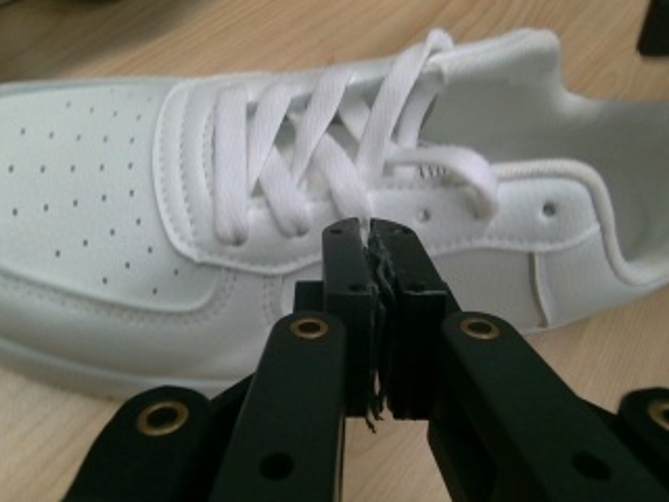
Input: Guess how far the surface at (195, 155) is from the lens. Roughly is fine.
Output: 0.13 meters.
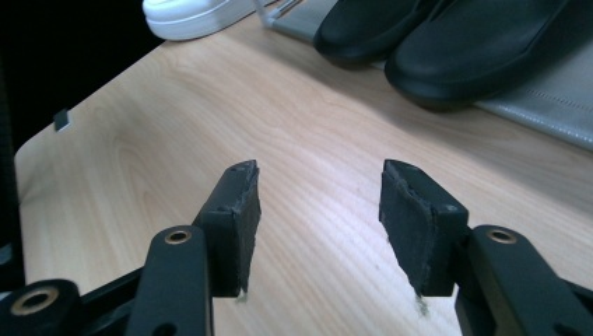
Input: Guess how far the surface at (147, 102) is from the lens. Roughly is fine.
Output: 0.38 meters.
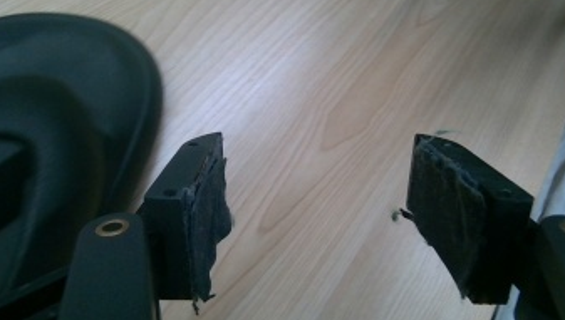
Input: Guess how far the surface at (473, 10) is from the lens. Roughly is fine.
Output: 0.28 meters.
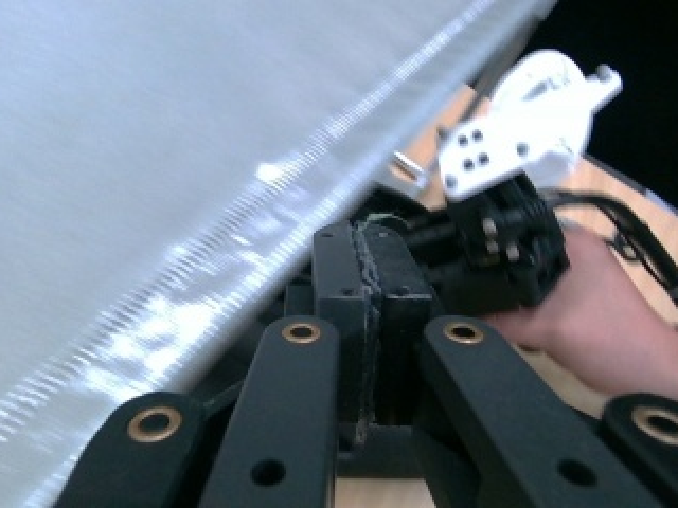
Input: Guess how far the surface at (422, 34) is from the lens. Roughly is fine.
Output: 0.23 meters.
